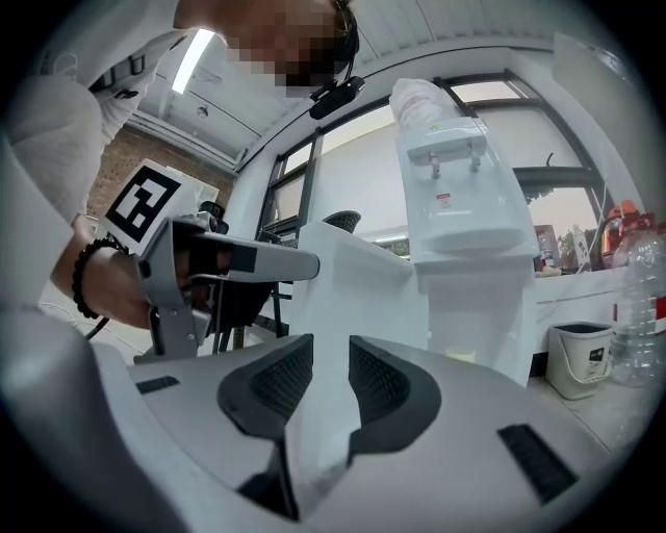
What's the camera's distance to point (352, 207) in meters?
Answer:
About 1.32 metres
What is the direct line distance between point (290, 148) and point (292, 226) in meters?
Answer:
About 1.64 metres
Tell me how far into the scene point (292, 226) sits, measured from the camera. Answer in meters.
Answer:
About 1.68 metres
What's the depth of point (346, 144) in this frame in meters?
Answer:
About 1.58 metres
